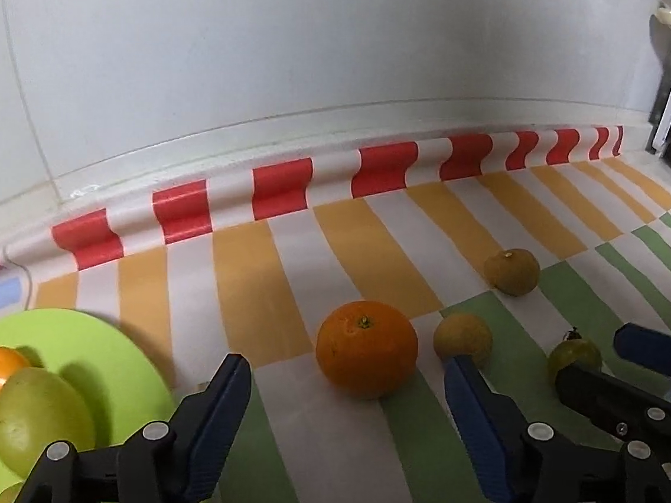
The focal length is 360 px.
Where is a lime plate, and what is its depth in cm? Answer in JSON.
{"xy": [126, 357], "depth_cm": 13.8}
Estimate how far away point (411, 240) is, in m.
0.225
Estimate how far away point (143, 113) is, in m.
0.180
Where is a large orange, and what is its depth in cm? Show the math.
Pixel: (368, 348)
Edges: (314, 349), (418, 349)
Apparent span = 418 − 314 = 104 px
True span ≈ 4.2 cm
Depth = focal length × true span ÷ apparent span = 360 × 4.2 ÷ 104 = 14.5 cm
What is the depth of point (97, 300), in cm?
18.3
